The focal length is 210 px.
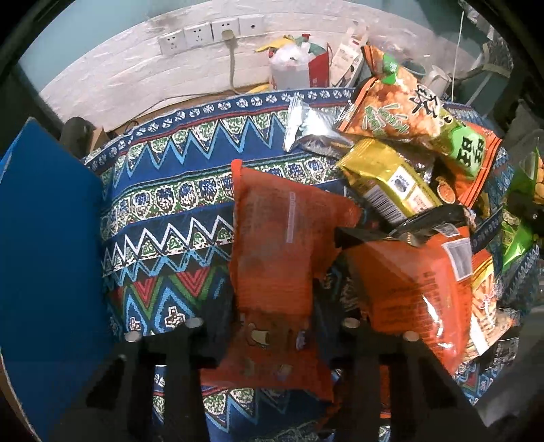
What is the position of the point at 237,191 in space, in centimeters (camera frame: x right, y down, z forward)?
(-1.9, -2.1, 11.8)

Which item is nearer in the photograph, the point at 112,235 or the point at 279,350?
the point at 279,350

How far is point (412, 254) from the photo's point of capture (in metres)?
0.081

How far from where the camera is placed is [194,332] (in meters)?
0.069

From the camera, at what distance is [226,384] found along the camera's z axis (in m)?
0.085

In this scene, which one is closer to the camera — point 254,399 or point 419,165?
point 254,399

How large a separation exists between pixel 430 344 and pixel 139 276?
17.2cm

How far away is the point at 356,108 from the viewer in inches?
4.96

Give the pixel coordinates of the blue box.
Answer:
(47, 238)

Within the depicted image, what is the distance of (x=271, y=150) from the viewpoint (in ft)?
0.546

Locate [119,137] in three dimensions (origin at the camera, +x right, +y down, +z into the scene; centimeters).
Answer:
(-15.7, -9.5, 15.9)

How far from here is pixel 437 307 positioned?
6.5 centimetres

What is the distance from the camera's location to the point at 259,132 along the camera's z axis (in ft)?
0.546

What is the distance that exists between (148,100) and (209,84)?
9.52 inches

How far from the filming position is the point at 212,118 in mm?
160

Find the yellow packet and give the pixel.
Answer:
[384,180]

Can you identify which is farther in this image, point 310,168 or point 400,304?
point 310,168

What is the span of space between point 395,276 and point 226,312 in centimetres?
7.7

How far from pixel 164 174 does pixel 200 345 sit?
5.21 inches

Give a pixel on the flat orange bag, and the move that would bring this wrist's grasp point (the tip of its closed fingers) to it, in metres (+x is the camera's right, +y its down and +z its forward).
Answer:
(279, 251), offset (0.005, -0.024, -0.027)
